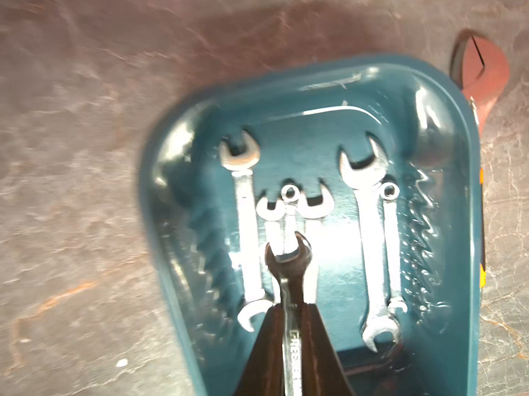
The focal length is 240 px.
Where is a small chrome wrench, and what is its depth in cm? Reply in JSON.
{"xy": [238, 164], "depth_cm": 17.2}
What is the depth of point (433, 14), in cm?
16.3
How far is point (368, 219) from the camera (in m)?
0.190
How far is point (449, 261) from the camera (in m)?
0.150
